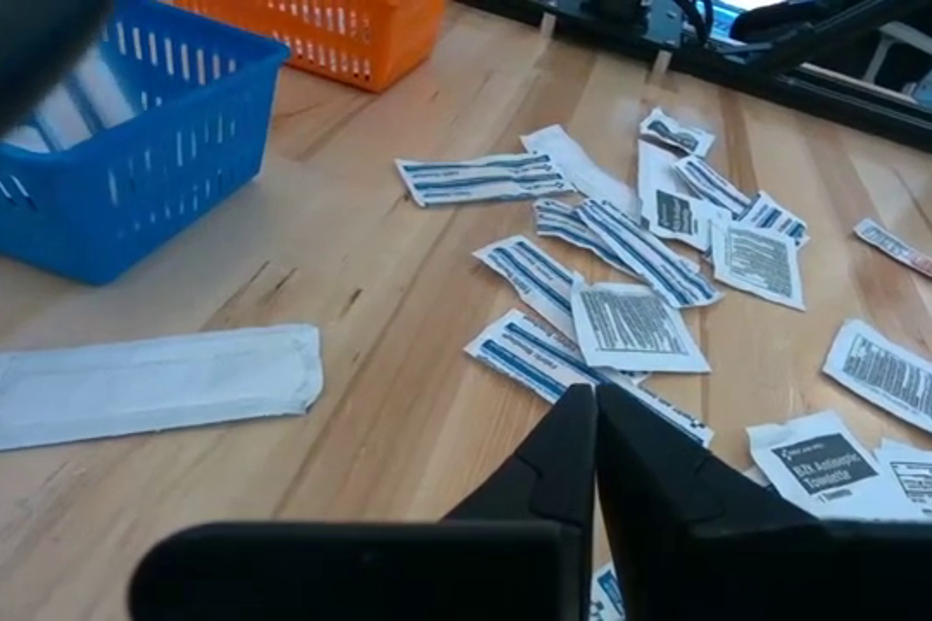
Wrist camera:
**If you set aside whichever of the plain white packet at (99, 390) and the blue-striped packet at (667, 269) is farther from the camera, is the blue-striped packet at (667, 269) what remains?**
no

**If a cord tied at the lens exactly reached the plain white packet at (99, 390), would it be too short for the blue-striped packet at (667, 269)?**
yes

**Filling the blank in 'the blue-striped packet at (667, 269) is to the ___ of the plain white packet at (99, 390)', which word makes it true, left or right?**
right

**Would a small move of the gripper to the camera's right take it farther from the blue-striped packet at (667, 269)?**
no

**Suppose another picture is butted against this photo's left edge. Is the plain white packet at (99, 390) nearer that shared border than the opposite edge?**
yes

